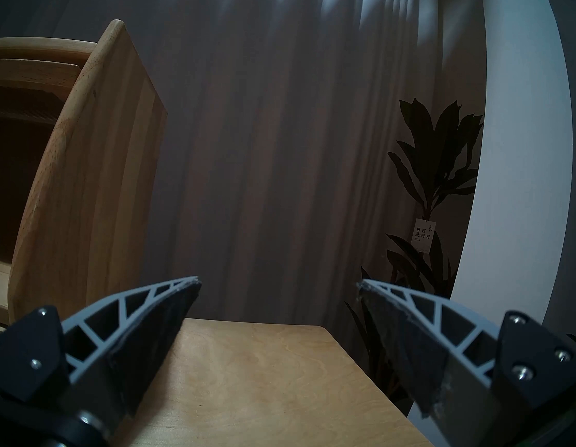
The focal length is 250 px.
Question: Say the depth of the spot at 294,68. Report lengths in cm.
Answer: Looks like 110.9 cm.

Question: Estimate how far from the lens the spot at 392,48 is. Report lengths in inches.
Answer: It's 50.4 in away.

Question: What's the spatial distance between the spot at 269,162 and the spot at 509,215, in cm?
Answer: Close to 88.1 cm.

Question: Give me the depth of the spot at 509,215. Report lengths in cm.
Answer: The depth is 50.1 cm.

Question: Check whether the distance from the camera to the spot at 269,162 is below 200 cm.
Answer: yes

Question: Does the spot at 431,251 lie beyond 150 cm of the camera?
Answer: no

